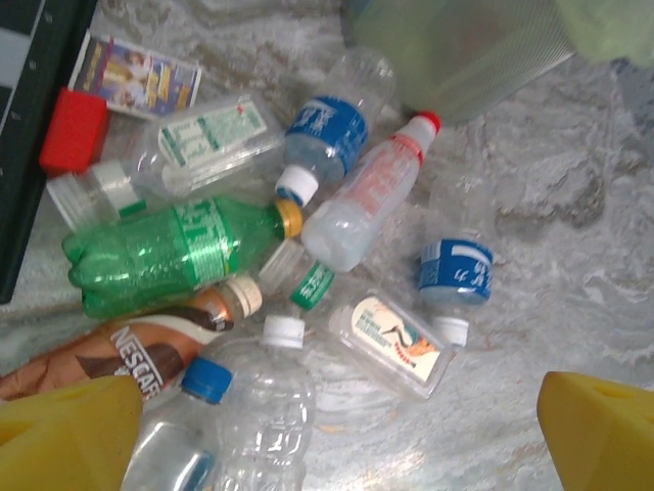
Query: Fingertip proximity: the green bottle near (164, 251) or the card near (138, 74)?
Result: The green bottle.
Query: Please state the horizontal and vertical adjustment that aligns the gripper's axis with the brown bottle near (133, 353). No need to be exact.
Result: It's 5 inches to the left and 4 inches down in the gripper's frame.
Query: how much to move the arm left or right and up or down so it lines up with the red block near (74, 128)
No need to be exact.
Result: Left by 7 inches and up by 1 inch.
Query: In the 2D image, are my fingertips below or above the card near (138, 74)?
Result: In the 2D image, the fingertips are below the card near (138, 74).
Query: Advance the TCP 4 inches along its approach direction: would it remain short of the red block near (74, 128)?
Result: Yes.
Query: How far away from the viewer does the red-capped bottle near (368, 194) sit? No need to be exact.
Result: Around 13 inches.
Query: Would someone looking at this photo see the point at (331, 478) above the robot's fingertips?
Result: No.
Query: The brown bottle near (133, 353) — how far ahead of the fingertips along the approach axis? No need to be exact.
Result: Around 5 inches.
